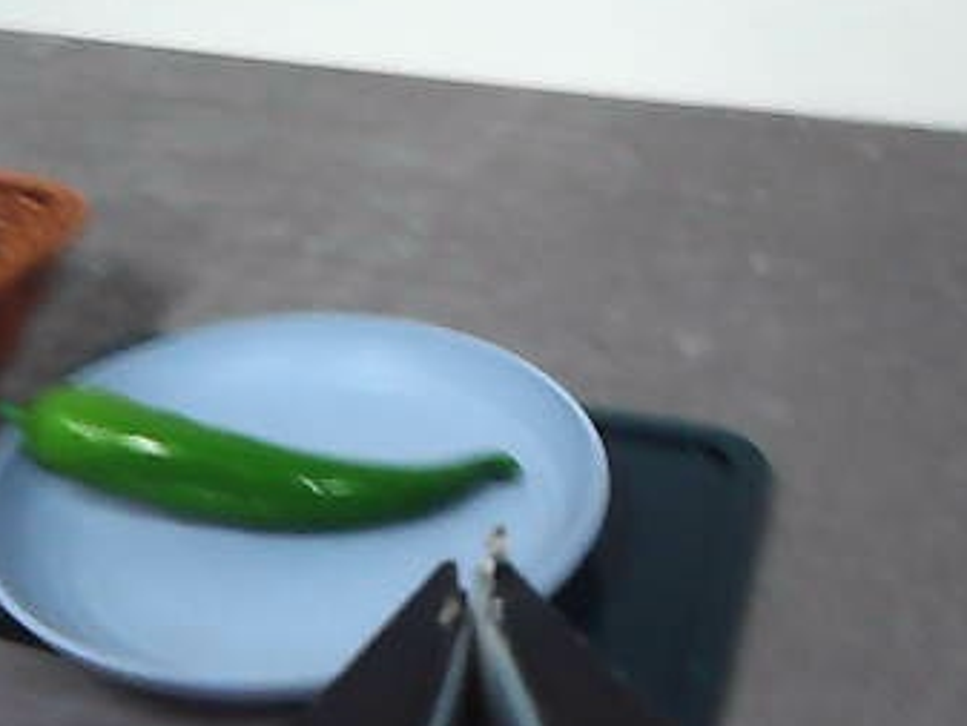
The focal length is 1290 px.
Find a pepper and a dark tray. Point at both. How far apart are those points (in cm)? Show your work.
Pepper: pixel (142, 451), depth ≈ 40.9 cm
Dark tray: pixel (658, 592), depth ≈ 40.7 cm
Difference across the image ≈ 16.9 cm
Depth difference = 40.9 - 40.7 = 0.2 cm
Distance = √(difference across the image² + depth difference²) = √(16.9² + 0.2²) = 16.9 cm
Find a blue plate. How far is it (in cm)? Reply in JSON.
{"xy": [173, 606], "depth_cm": 39.6}
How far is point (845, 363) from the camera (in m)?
0.525
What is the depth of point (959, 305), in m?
0.565
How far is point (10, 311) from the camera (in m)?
0.495
